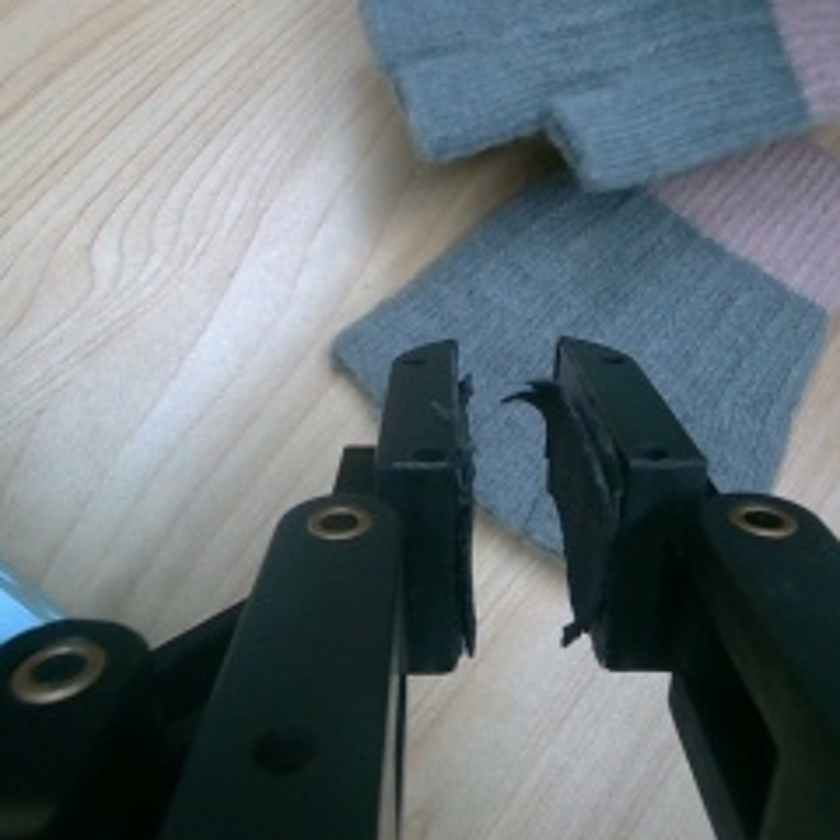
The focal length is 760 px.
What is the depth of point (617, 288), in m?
0.219
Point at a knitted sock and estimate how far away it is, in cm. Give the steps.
Position in the image: (694, 271)
Endpoints: (543, 184), (773, 475)
Apparent size = sqrt((773 - 543)^2 + (475 - 184)^2) = 371 px
Actual size ≈ 10.6 cm
Distance = focal length * actual size / apparent size = 760 * 10.6 / 371 = 21.7 cm
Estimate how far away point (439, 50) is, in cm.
18.6
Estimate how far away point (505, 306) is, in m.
0.211
